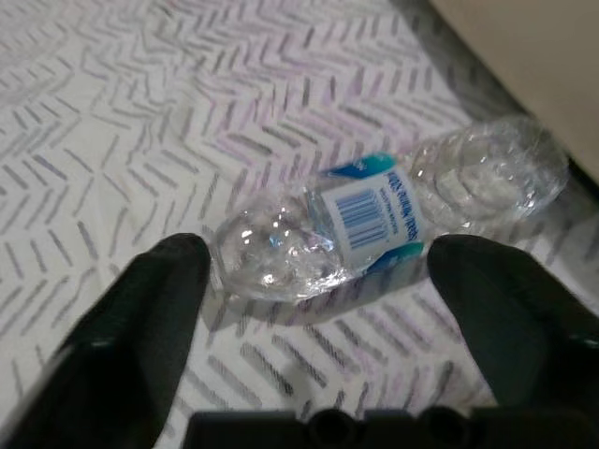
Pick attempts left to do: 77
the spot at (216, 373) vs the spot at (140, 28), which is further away the spot at (140, 28)
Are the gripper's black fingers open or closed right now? The gripper is open, with a wide gap between its two fingers.
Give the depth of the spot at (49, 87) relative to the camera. 30.7 centimeters
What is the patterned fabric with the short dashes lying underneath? The patterned fabric is underneath a clear plastic bottle.
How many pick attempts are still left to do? 77 pick attempts
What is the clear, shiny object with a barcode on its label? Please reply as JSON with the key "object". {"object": "plastic water bottle"}
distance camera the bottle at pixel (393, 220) 17.0 centimeters
